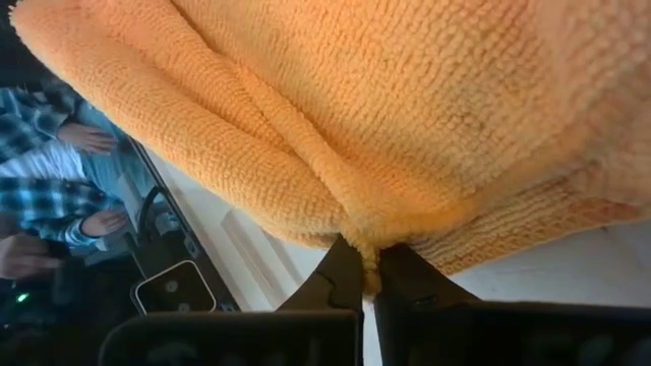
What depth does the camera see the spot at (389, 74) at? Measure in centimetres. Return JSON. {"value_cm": 7.7}
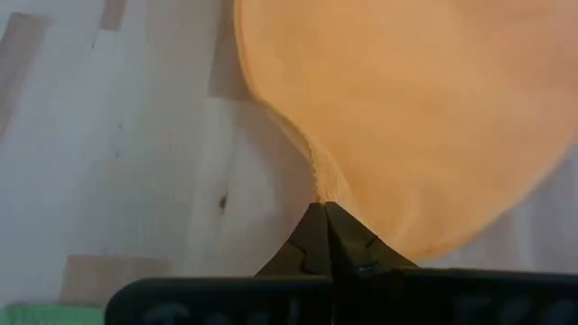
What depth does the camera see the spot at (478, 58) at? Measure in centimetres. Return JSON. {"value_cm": 16.8}
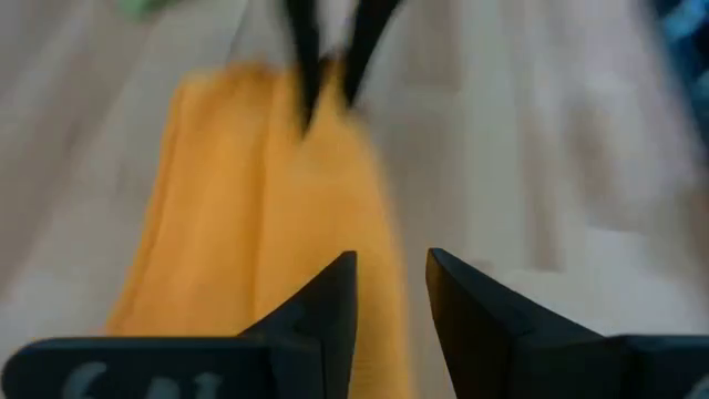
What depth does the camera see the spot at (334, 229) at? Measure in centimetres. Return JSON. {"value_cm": 16.2}
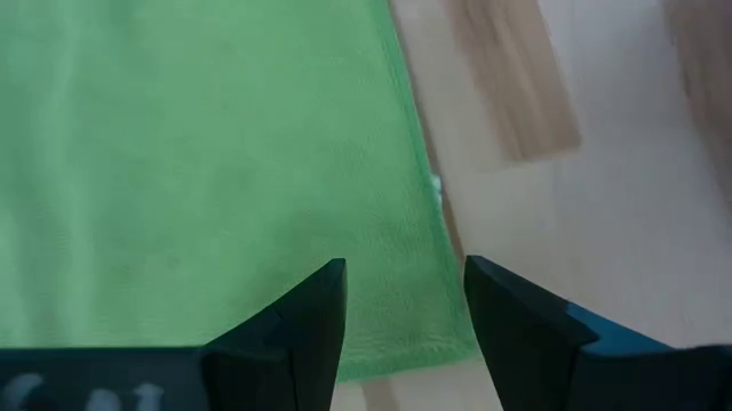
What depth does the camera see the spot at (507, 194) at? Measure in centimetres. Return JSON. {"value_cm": 11.5}
